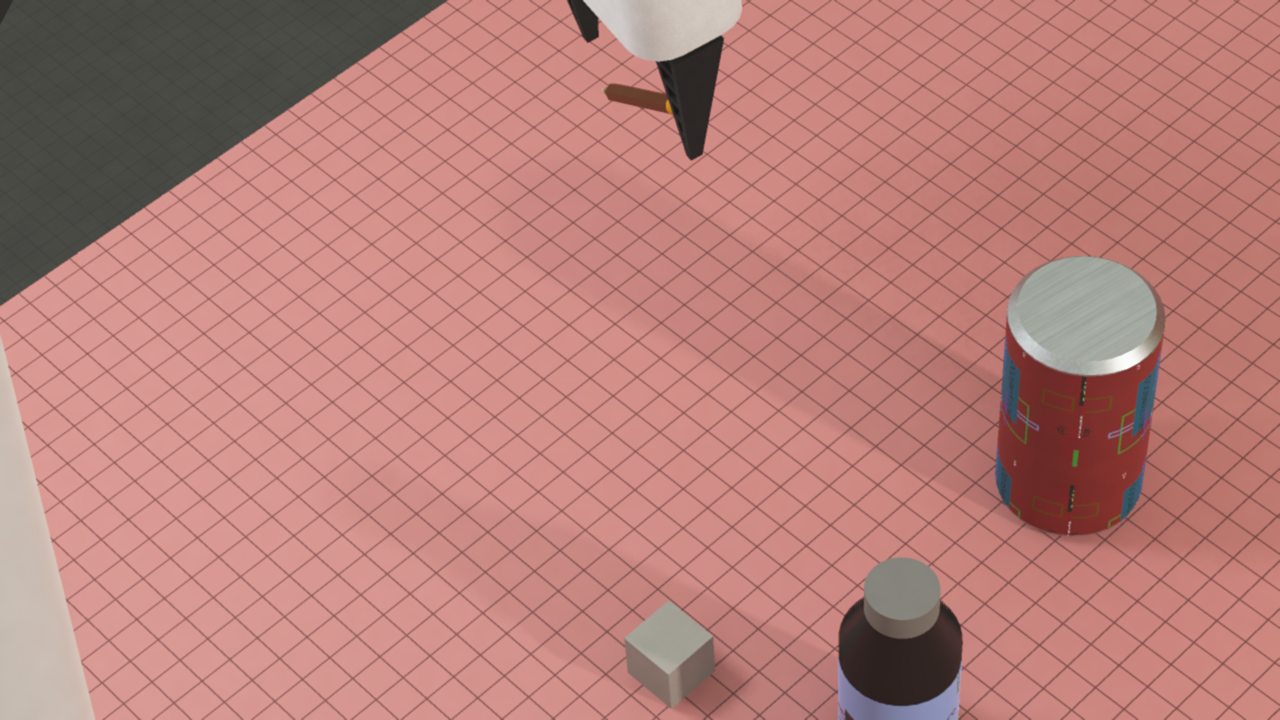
Question: Tell me which of the point at <24, 386> and the bottle seen at <899, 648> sits nearer to the lens.
[A] the bottle seen at <899, 648> [B] the point at <24, 386>
Answer: A

Question: What is the distance between the camera and the block seen at <670, 654>?
[A] 2.3 feet [B] 3.9 feet
Answer: B

Question: Estimate the true distance between the block seen at <670, 654> and the bottle seen at <899, 648>.
[A] 0.8 feet [B] 1.7 feet [C] 0.4 feet
Answer: C

Question: please estimate depth for the point at <1031, 442>
[A] 11.9 feet [B] 3.9 feet [C] 6.9 feet [D] 2.3 feet
Answer: B

Question: depth of the can seen at <1077, 394>
[A] 6.4 feet [B] 3.8 feet
Answer: B

Question: Based on this photo, what's the distance between the point at <875, 587> and the pencil seen at <638, 97>?
[A] 0.5 feet [B] 1.5 feet [C] 0.8 feet
Answer: C

Question: How far back from the lens is the pencil seen at <638, 97>?
[A] 2.1 feet [B] 0.6 feet [C] 1.1 feet [D] 4.0 feet
Answer: D

